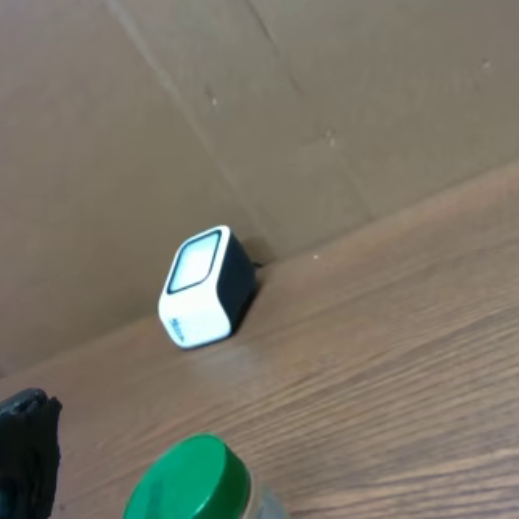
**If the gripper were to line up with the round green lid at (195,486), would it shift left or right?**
left

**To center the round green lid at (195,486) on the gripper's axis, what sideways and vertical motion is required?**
left by 2.8 inches and down by 6.4 inches

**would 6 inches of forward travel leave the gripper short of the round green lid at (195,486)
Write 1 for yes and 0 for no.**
0

